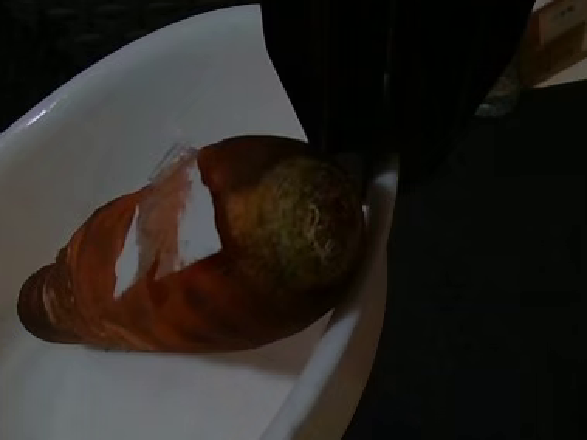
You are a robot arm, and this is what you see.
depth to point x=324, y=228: 9 centimetres
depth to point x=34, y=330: 18 centimetres
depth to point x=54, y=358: 18 centimetres
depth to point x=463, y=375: 47 centimetres
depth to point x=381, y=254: 10 centimetres
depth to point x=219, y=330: 10 centimetres
